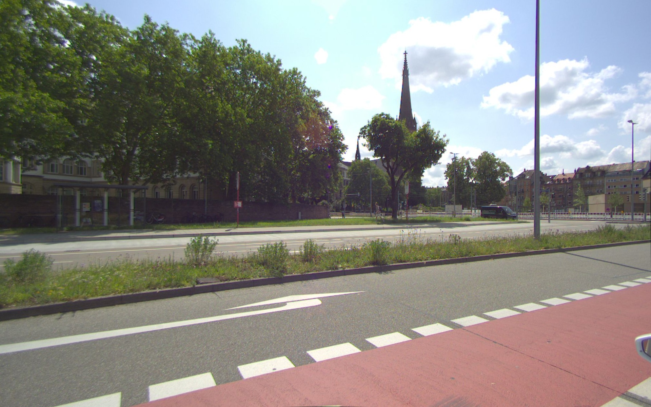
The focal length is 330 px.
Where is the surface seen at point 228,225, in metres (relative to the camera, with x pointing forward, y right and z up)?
(21.96, -6.55, -1.22)

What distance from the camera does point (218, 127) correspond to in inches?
1192

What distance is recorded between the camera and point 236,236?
17.3 meters

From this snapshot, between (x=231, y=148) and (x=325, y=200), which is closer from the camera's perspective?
(x=231, y=148)

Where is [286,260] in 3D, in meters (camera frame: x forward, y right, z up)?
(7.79, -0.96, -1.23)

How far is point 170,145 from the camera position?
27418 millimetres

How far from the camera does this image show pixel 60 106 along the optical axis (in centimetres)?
2129

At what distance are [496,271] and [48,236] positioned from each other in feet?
59.6

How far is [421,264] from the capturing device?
8.02 meters

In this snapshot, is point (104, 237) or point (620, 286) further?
point (104, 237)

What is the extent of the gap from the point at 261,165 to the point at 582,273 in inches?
1418

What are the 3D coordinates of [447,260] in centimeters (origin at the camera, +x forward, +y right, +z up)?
(875, 312, -137)

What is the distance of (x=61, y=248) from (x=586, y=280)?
1632 cm

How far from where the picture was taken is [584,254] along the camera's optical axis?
10269mm

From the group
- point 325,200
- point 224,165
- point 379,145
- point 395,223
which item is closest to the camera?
point 395,223

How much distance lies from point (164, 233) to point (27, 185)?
46.8 metres

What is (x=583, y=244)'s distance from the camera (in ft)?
40.7

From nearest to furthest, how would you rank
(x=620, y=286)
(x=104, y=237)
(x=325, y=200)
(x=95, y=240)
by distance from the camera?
1. (x=620, y=286)
2. (x=95, y=240)
3. (x=104, y=237)
4. (x=325, y=200)

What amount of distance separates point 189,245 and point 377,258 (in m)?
4.19

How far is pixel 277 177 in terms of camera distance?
40.0 meters

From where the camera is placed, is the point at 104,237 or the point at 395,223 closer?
the point at 104,237

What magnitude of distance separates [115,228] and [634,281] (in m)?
22.1

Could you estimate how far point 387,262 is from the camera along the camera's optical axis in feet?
25.7
